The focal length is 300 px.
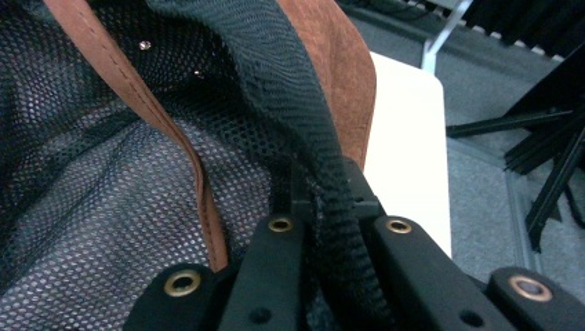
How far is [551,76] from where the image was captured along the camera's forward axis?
1005mm

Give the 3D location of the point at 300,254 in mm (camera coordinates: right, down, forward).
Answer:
(2, 20, 67)

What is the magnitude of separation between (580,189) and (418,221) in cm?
148.1

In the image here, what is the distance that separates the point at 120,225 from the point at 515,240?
1.299 meters

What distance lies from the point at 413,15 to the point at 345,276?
2072 millimetres

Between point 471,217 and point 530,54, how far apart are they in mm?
1462

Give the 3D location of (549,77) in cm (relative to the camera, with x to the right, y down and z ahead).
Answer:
(87.8, -30.1, 101.0)

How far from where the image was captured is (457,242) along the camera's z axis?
1.001 metres

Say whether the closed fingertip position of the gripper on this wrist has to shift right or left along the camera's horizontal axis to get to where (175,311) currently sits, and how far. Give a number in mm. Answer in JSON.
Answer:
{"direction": "left", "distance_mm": 30}

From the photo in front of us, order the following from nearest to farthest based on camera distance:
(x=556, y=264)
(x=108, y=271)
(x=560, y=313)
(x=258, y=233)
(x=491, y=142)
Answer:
(x=560, y=313)
(x=258, y=233)
(x=108, y=271)
(x=556, y=264)
(x=491, y=142)

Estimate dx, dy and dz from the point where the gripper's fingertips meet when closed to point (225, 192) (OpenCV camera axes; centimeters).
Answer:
(-3.5, 0.2, 0.5)

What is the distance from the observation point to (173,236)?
0.116m

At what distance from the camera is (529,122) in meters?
1.070

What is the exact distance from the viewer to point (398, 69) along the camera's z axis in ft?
1.263

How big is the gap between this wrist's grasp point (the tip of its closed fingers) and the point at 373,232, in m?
0.038

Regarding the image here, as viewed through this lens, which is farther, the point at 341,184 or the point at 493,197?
the point at 493,197

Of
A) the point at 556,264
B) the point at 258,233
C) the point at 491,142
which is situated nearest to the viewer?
the point at 258,233

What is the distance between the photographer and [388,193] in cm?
27.4

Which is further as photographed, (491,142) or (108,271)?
(491,142)

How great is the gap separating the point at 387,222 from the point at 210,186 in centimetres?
6.9

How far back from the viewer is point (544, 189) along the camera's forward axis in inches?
41.13

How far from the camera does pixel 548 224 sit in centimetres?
112.8

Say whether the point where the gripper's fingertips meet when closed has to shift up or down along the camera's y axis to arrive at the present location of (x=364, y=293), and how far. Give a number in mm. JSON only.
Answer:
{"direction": "down", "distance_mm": 20}

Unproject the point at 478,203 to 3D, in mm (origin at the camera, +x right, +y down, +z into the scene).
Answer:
(697, 138, 1110)

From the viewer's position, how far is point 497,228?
106.7 centimetres

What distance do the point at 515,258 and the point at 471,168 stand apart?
14.09 inches
